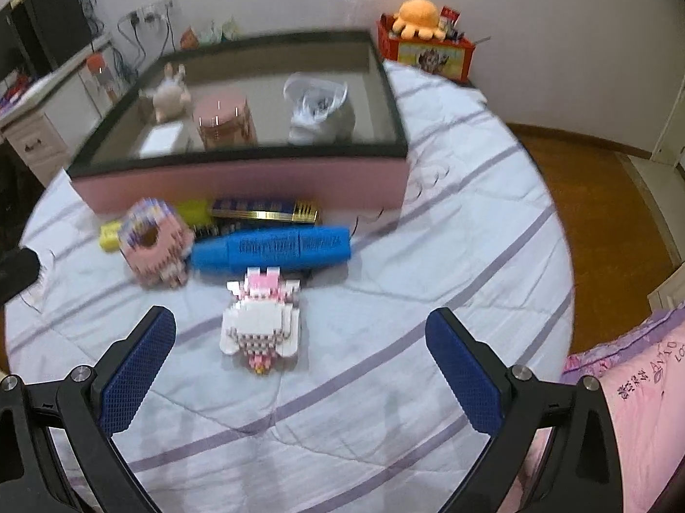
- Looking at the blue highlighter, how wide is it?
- 2.3 cm
